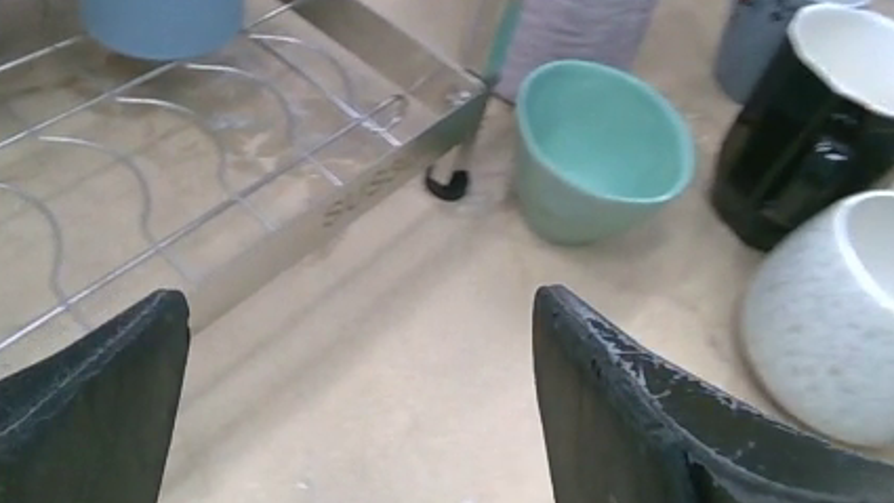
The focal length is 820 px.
Picture this frame reflected across its vertical center line. On which side of the black cup at (829, 83), left or right, does the teal cup at (606, 156) land? right
If you slide a card upward over the picture from the bottom, which of the black cup at (829, 83) or the white cup at (886, 310) disappears later? the black cup
With y measured upward from the image's bottom edge, which of the teal cup at (606, 156) or the white cup at (886, 310) comes first when sorting by y ascending? the white cup
Wiping the photo from its left edge toward its right edge, which gets reached sooner, the black cup at (829, 83) or the teal cup at (606, 156)? the teal cup
